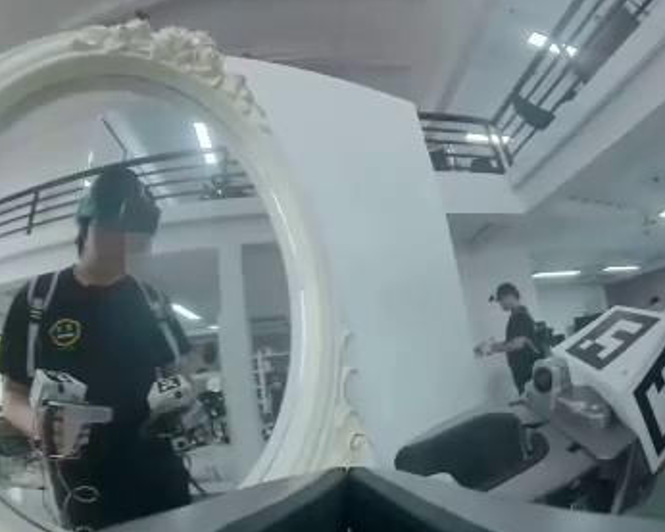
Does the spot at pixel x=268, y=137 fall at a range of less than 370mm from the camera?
No.

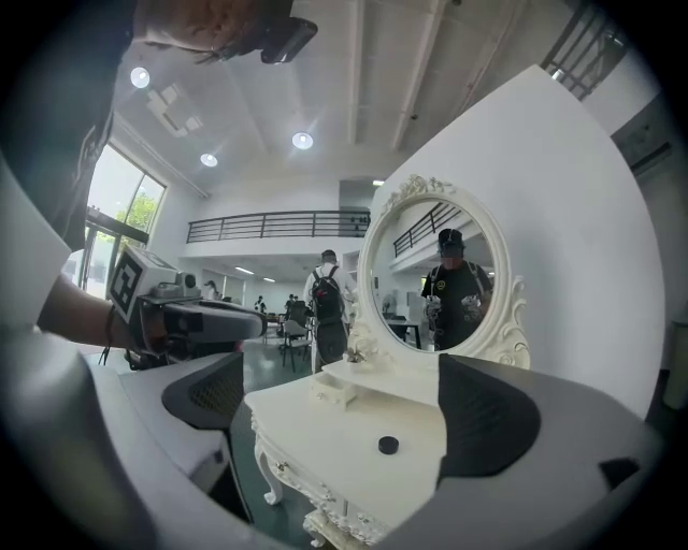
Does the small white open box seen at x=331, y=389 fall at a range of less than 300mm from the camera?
No.

